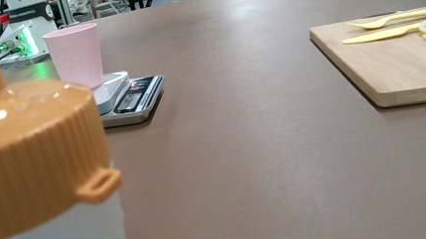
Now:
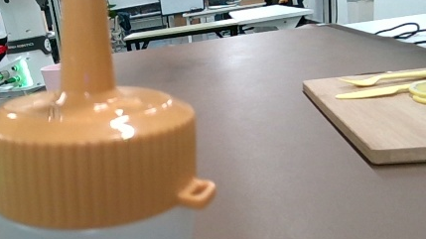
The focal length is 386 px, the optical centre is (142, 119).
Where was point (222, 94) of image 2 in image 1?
[228, 48]
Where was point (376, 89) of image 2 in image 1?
[385, 31]
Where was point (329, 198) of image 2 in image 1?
[335, 144]
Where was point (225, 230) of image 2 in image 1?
[233, 181]
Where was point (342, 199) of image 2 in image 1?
[347, 144]
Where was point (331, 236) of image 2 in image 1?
[336, 180]
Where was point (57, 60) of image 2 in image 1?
[60, 26]
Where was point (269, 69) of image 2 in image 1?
[275, 19]
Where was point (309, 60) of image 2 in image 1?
[316, 6]
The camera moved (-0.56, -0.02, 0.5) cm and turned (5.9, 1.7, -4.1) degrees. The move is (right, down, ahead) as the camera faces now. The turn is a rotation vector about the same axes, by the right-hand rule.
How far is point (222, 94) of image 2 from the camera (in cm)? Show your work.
Same point in image 1: (228, 48)
Lens distortion: small
Without the rotation = (228, 48) rotated by (-5.9, -1.7, 4.1) degrees = (218, 95)
Parallax in x = 218 - 222 = -4 px, too small to triangulate
Depth ≈ 72.7 cm
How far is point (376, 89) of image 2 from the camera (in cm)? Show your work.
Same point in image 1: (385, 31)
Lens distortion: small
Without the rotation = (385, 31) rotated by (-5.9, -1.7, 4.1) degrees = (370, 90)
Parallax in x = 370 - 376 = -6 px, too small to triangulate
Depth ≈ 55.0 cm
